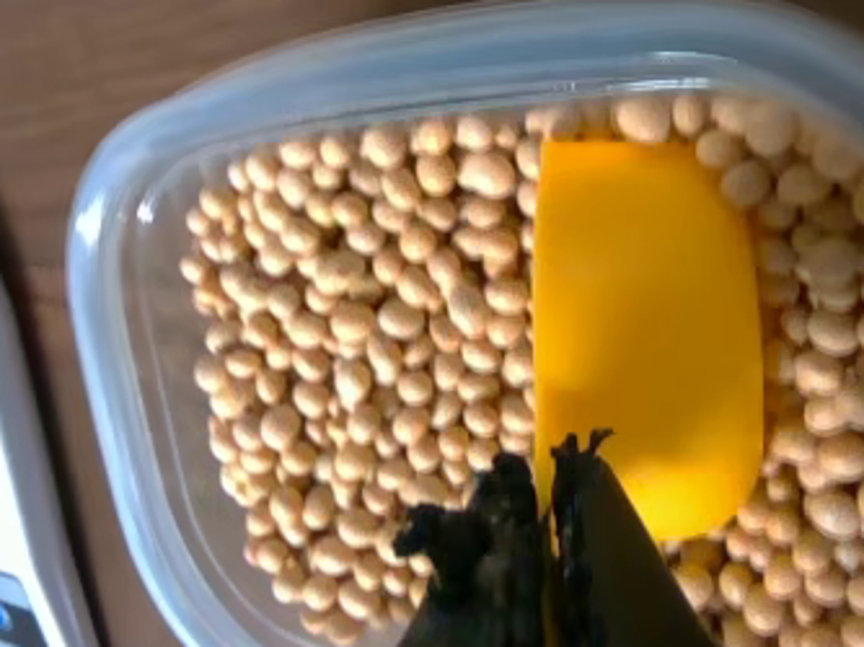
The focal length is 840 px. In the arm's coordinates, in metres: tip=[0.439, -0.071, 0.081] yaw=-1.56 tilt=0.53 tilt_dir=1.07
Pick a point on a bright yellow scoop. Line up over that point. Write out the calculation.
Bright yellow scoop: at (642, 278)
Where the gripper would land: (597, 460)
Error right in the image ≈ 0.003 m
Error up in the image ≈ 0.025 m
Image right, in the arm's axes = (cos(yaw), sin(yaw)) = (cos(-1.56), sin(-1.56)) = (0.011, -1.000)
Image up, in the arm's axes = (-sin(yaw), cos(yaw)) = (1.000, 0.011)
Move = error right · image right + error up · image up = 0.003 · (0.011, -1.000) + 0.025 · (1.000, 0.011) = (0.025, -0.003) m
New position = tip + move = (0.439, -0.071) + (0.025, -0.003) = (0.464, -0.074) m
Distance to move = √(0.025² + (-0.003)²) = 0.025 m
Lined up already (within 0.02 m)? 0.025 ≥ 0.02, so no
